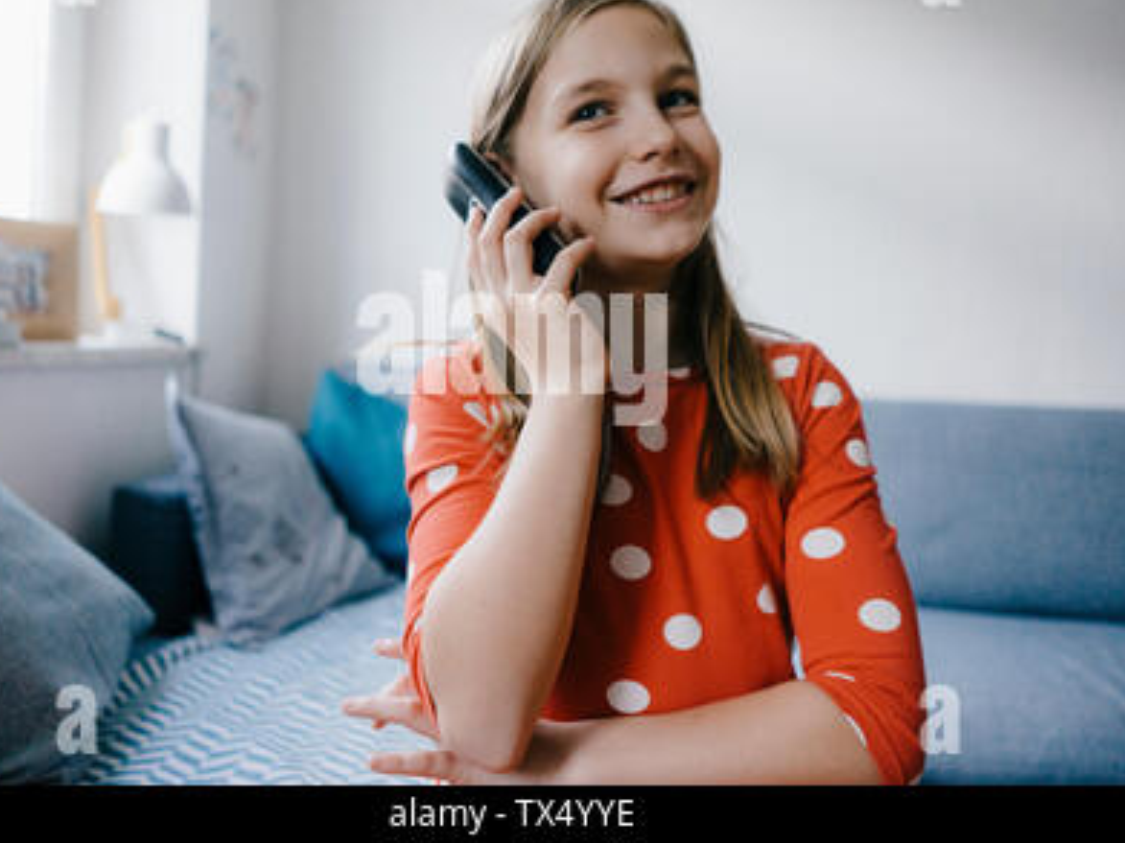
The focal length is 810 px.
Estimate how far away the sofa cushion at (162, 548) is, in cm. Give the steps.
Edge pixels: (135, 483), (170, 637)
Real span ≈ 31.3 cm
Apparent span = sqrt((170 - 135)^2 + (637 - 483)^2) = 158 px
Depth = focal length * real span / apparent span = 810 * 31.3 / 158 = 160.5 cm
